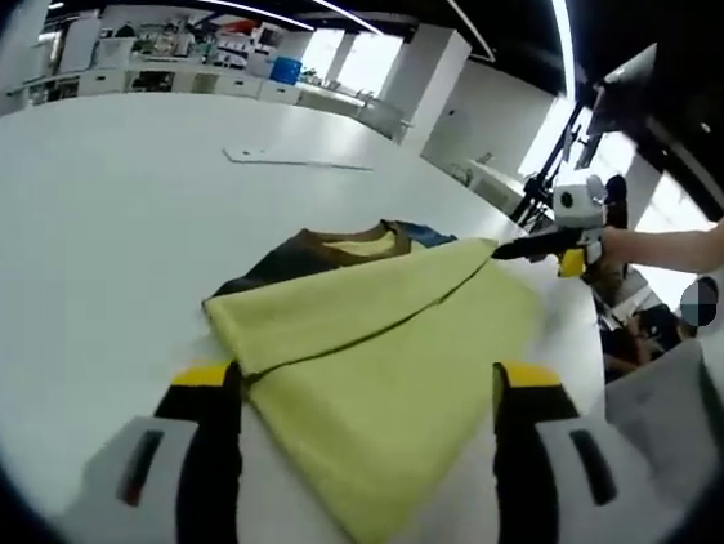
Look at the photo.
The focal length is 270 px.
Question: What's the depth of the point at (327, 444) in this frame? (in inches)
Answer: Looks like 4.6in.

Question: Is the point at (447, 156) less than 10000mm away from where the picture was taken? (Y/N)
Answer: Y.

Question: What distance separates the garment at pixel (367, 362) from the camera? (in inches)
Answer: It's 6.6in away.

